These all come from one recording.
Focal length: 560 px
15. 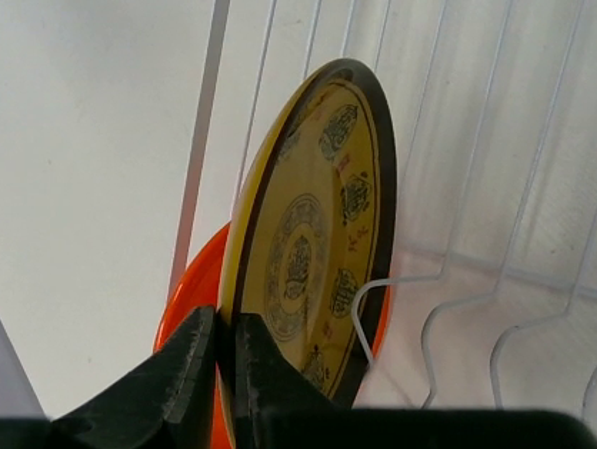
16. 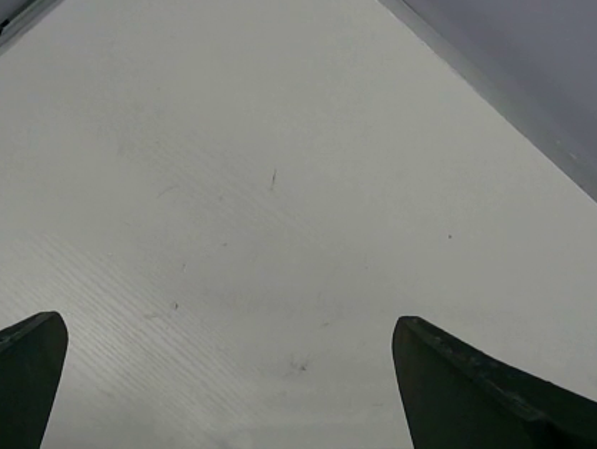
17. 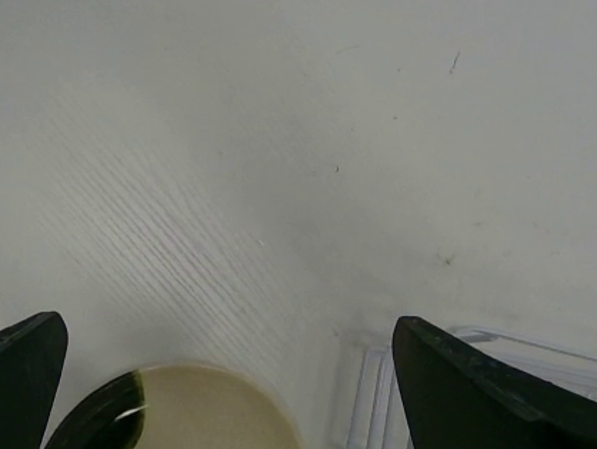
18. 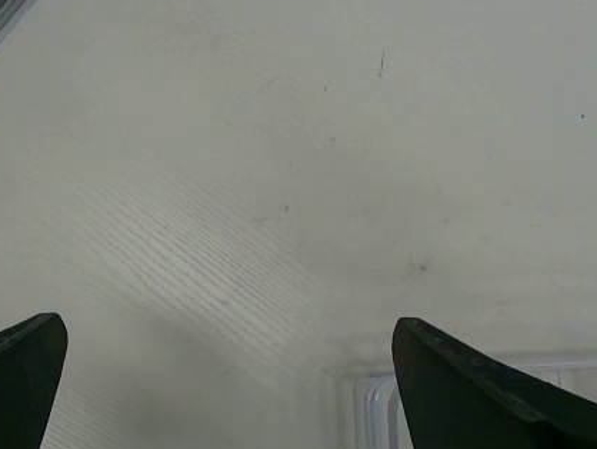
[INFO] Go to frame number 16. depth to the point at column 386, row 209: 431 millimeters.
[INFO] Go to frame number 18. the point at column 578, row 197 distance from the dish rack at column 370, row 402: 200 millimeters.
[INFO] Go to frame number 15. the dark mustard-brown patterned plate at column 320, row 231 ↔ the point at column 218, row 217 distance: 188 millimeters.
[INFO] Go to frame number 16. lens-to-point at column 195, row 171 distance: 385 millimeters.
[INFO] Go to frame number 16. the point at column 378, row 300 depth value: 407 millimeters.
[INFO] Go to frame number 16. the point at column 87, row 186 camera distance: 356 millimeters.
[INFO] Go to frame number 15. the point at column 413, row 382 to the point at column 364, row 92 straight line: 183 millimeters.
